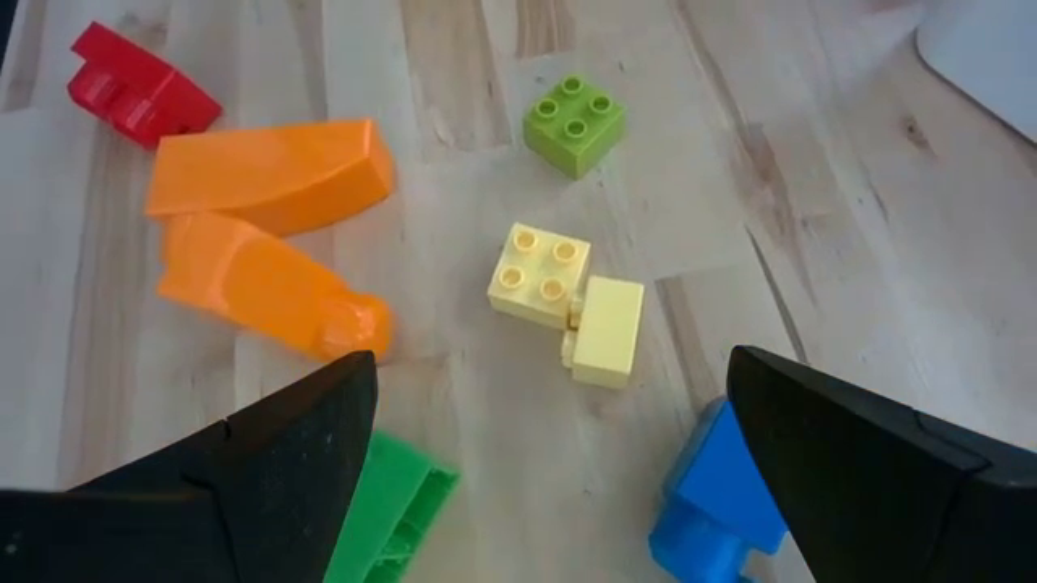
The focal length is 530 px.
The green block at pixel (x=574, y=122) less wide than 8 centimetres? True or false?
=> true
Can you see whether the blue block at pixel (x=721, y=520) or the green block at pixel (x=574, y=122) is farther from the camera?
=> the green block
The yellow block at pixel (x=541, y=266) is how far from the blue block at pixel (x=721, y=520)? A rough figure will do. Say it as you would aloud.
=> ten centimetres
